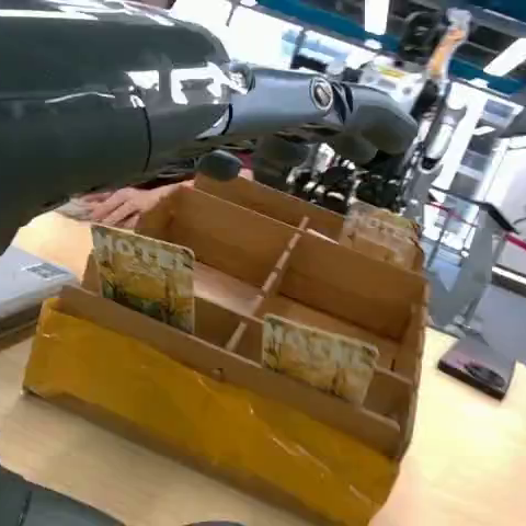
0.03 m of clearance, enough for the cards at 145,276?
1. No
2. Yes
1. No
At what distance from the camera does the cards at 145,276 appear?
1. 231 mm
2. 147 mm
1. 231 mm
